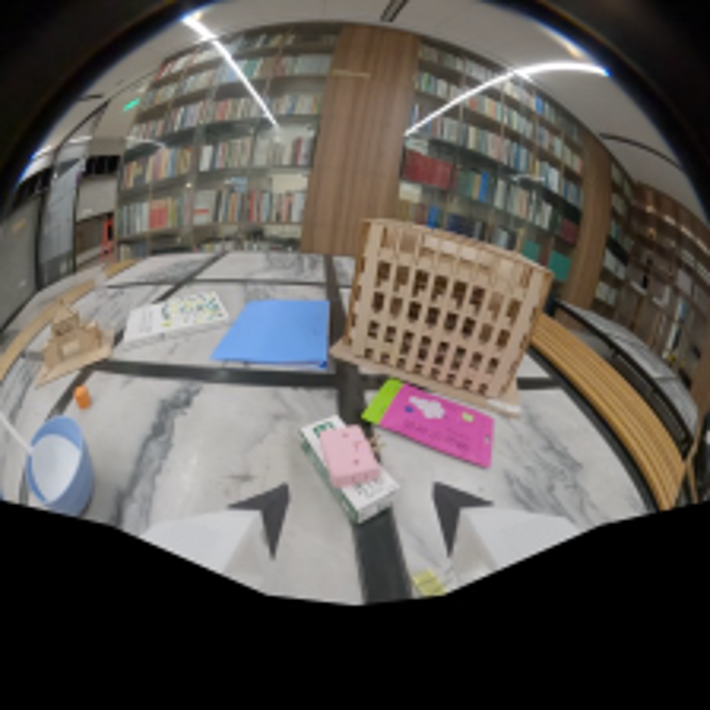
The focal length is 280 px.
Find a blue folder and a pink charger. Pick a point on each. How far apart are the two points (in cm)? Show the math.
Blue folder: at (267, 331), depth ≈ 59.0 cm
Pink charger: at (350, 458), depth ≈ 26.4 cm
Difference in the image plane ≈ 24.5 cm
Depth difference = 59.0 - 26.4 = 32.6 cm
Straight-line distance = sqrt(difference in the image plane^2 + depth difference^2) = sqrt(24.5^2 + 32.6^2) = 40.8 cm
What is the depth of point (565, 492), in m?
0.290
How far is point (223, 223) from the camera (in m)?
1.851
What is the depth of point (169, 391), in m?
0.385
